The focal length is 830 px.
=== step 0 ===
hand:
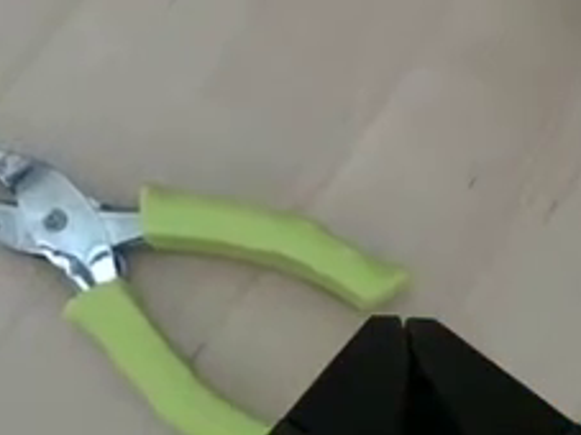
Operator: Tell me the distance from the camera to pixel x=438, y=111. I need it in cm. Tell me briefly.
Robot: The distance between the lens and pixel x=438, y=111 is 24.5 centimetres.
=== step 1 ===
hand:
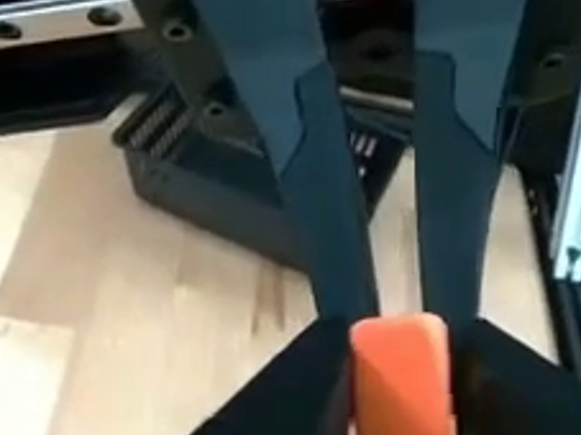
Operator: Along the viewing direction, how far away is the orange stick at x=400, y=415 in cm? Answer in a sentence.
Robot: The z-distance from the camera to the orange stick at x=400, y=415 is 9.6 centimetres.
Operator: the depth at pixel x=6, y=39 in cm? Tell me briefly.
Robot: Pixel x=6, y=39 is at a depth of 16.8 centimetres.
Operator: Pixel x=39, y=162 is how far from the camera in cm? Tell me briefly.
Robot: Along the camera's viewing axis, pixel x=39, y=162 is 52.8 centimetres out.
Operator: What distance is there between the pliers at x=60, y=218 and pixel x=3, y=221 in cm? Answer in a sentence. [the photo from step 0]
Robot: The direct distance between the pliers at x=60, y=218 and pixel x=3, y=221 works out to 1.5 centimetres.
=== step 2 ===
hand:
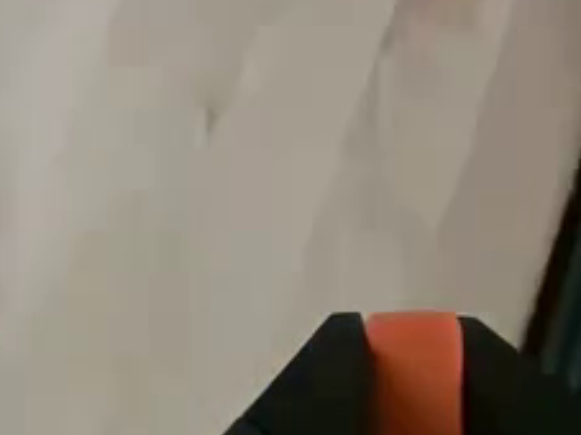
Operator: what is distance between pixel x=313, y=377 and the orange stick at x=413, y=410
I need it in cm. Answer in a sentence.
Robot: The straight-line distance between pixel x=313, y=377 and the orange stick at x=413, y=410 is 1.2 centimetres.
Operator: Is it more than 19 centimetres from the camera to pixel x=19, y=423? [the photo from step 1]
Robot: Yes
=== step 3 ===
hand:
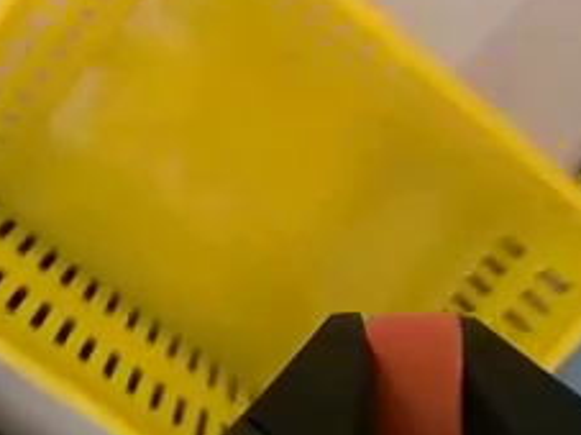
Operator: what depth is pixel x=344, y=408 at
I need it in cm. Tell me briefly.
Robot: The depth of pixel x=344, y=408 is 7.7 centimetres.
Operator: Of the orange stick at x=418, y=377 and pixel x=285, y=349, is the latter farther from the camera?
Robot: Yes
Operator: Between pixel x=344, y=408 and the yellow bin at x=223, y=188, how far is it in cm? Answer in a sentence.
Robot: The 3D distance between the yellow bin at x=223, y=188 and pixel x=344, y=408 comes to 17.1 centimetres.
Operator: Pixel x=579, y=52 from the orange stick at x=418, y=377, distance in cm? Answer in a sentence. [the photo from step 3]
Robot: In the real scene, pixel x=579, y=52 and the orange stick at x=418, y=377 are separated by 18.3 centimetres, point to point.
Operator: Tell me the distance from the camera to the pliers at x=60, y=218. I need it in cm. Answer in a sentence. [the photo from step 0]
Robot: From the lens, the pliers at x=60, y=218 are about 22.3 centimetres away.
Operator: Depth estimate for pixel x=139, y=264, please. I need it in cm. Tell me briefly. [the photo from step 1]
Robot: Pixel x=139, y=264 has a depth from the camera of 49.0 centimetres.
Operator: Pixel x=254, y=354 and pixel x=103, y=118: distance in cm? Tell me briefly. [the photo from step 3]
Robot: The distance separating pixel x=254, y=354 and pixel x=103, y=118 is roughly 8.3 centimetres.
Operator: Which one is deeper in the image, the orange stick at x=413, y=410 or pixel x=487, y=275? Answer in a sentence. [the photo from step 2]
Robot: Comparing pixel x=487, y=275 with the orange stick at x=413, y=410, the object at greater depth is pixel x=487, y=275.
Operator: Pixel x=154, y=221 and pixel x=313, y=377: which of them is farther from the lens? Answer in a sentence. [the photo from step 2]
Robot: Comparing how far pixel x=154, y=221 and pixel x=313, y=377 are from the camera, the farther is pixel x=154, y=221.
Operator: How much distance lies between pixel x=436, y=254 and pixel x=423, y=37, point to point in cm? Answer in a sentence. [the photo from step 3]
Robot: A string stretched from pixel x=436, y=254 to pixel x=423, y=37 would measure 6.5 centimetres.
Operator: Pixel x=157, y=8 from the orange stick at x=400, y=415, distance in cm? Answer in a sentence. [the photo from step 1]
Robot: The distance from pixel x=157, y=8 to the orange stick at x=400, y=415 is 8.3 centimetres.
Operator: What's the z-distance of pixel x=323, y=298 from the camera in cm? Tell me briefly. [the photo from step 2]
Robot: Pixel x=323, y=298 appears at a camera distance of 31.0 centimetres.
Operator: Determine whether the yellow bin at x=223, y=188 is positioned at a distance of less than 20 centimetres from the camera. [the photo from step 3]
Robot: No
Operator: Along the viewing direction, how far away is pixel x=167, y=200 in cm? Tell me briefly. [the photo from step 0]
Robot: The z-distance from the camera to pixel x=167, y=200 is 22.1 centimetres.
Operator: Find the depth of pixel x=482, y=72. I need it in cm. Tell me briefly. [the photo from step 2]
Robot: Looking through the camera, pixel x=482, y=72 is about 32.8 centimetres away.
